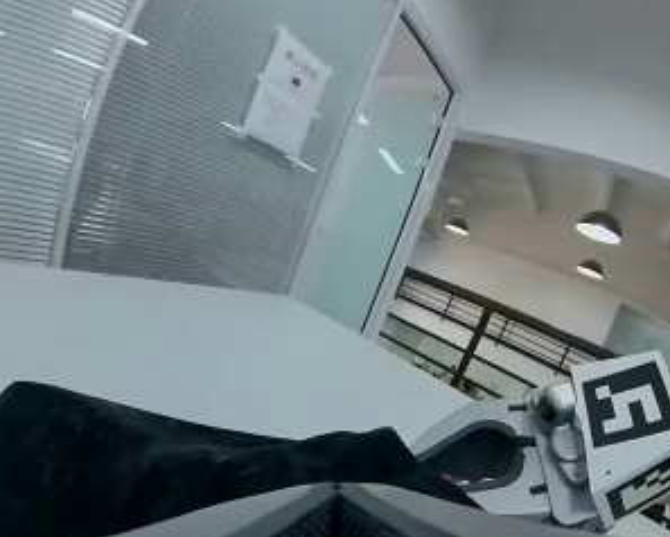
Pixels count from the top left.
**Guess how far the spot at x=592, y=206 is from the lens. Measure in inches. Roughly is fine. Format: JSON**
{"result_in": 152}

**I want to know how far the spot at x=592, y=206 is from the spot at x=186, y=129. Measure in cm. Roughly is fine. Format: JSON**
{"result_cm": 475}

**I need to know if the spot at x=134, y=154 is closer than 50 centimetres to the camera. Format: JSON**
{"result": false}

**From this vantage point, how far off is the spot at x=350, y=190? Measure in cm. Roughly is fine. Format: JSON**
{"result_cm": 188}

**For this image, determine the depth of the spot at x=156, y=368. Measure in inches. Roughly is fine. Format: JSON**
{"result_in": 15}

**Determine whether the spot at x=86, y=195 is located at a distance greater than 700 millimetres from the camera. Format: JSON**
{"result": true}

